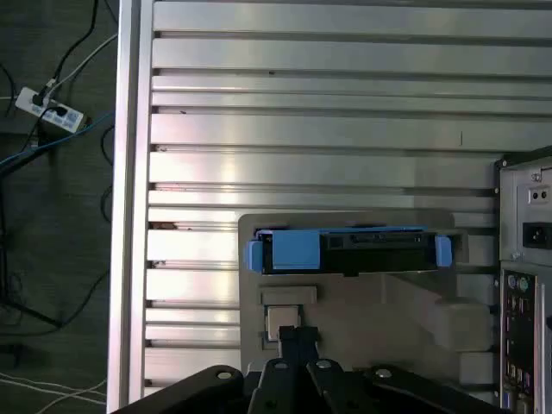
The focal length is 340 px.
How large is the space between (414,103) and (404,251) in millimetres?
222

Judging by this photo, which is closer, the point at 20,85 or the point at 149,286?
the point at 149,286

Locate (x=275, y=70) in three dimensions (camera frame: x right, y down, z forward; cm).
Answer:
(0.2, -14.8, 35.9)

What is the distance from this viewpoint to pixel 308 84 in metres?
0.356

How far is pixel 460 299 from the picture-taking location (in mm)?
212

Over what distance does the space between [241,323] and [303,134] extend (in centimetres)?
20.1

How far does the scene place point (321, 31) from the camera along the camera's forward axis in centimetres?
35.7

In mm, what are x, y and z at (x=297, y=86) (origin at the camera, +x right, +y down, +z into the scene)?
(25, -129, 356)

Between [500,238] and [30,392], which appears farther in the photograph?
[30,392]

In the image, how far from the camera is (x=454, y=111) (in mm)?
354

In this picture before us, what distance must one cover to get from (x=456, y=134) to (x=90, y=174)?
3.863 ft

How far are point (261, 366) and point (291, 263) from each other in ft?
0.611

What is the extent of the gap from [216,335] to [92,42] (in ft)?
4.232

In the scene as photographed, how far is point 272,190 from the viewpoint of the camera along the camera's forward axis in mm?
352

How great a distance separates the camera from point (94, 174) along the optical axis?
46.78 inches

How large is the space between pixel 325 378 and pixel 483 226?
31.8 centimetres

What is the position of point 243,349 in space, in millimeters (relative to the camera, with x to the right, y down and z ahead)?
(-30, 137, 337)

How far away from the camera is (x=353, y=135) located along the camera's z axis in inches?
13.91

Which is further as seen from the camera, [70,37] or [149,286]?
[70,37]

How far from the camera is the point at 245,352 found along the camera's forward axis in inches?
13.24

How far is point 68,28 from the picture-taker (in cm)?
122.6
